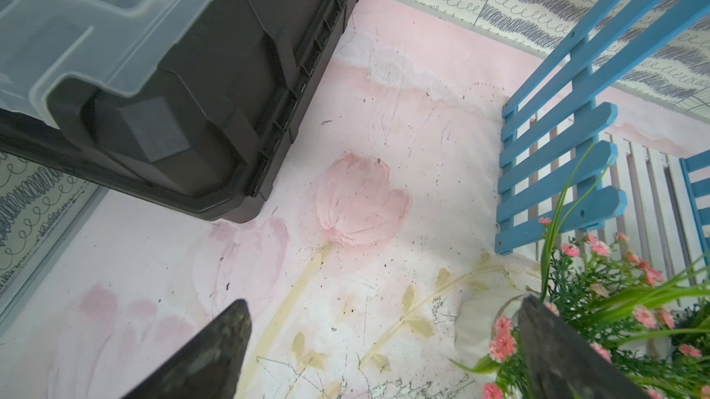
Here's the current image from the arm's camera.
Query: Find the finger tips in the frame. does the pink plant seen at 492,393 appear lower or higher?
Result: The pink plant seen at 492,393 is lower in the frame.
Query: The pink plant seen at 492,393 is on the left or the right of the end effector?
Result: I'm going with right.
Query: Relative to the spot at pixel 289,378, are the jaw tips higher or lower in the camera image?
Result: In the camera image, the jaw tips appear higher than the spot at pixel 289,378.
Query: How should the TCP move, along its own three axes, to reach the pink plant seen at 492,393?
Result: Move 0.056 m to the right, 0.080 m down and 0.014 m forward.
